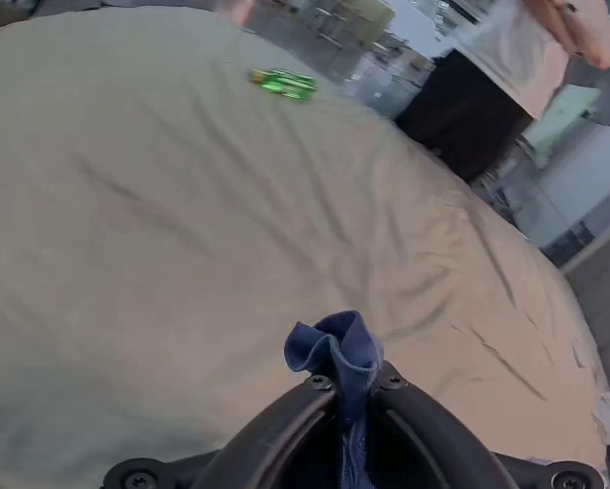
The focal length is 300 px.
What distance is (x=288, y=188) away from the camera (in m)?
0.415

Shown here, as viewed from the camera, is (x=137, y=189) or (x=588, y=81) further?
(x=588, y=81)

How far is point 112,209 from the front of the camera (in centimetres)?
26.0

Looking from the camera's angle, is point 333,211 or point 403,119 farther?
point 403,119

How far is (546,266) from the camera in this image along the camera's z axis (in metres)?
0.952

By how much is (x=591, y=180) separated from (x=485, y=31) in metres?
2.806

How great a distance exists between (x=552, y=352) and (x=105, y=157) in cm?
94.2

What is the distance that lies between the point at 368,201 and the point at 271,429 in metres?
0.470

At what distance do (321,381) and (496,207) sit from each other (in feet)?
12.680

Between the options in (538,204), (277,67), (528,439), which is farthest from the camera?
(538,204)

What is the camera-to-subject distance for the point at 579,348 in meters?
0.622

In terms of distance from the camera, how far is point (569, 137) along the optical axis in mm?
2731

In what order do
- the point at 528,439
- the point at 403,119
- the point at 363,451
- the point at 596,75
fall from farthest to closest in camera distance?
the point at 596,75 → the point at 403,119 → the point at 528,439 → the point at 363,451

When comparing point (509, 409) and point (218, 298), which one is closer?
point (218, 298)

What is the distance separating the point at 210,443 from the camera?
0.183 m

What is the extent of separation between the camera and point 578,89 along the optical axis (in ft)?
8.363

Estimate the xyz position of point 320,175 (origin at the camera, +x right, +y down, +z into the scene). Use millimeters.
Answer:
(25, -115, 481)

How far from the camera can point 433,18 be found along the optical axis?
16.069 feet

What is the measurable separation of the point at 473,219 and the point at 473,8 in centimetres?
714.5

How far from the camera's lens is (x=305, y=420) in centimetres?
7.3

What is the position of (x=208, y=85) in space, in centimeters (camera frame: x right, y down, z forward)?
(-19.4, -29.5, 49.5)

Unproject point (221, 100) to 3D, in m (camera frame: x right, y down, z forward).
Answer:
(-0.157, -0.253, 0.483)

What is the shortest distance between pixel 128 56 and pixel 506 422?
90.1 centimetres
